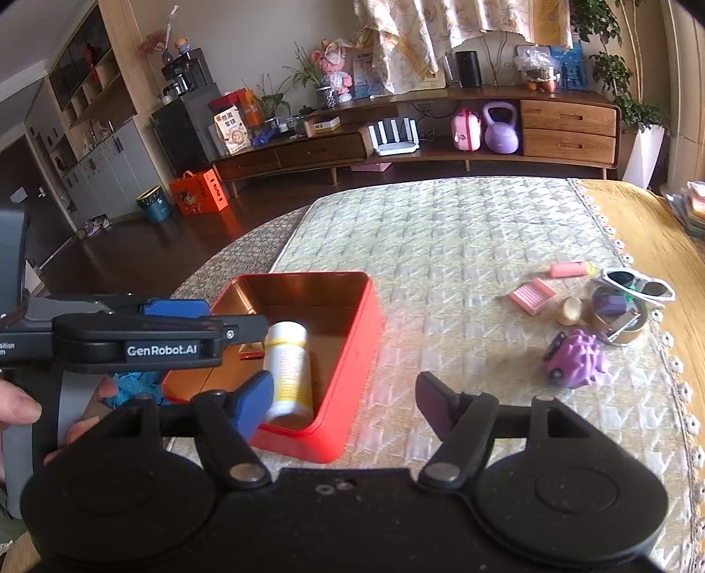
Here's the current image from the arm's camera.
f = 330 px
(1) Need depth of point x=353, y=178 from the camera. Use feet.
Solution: 6.5
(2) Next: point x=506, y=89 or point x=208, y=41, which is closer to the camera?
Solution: point x=506, y=89
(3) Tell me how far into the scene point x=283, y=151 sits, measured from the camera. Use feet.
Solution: 6.1
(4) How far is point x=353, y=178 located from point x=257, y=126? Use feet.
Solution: 2.7
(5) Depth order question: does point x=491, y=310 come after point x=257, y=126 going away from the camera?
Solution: No
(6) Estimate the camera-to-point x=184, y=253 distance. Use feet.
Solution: 6.1
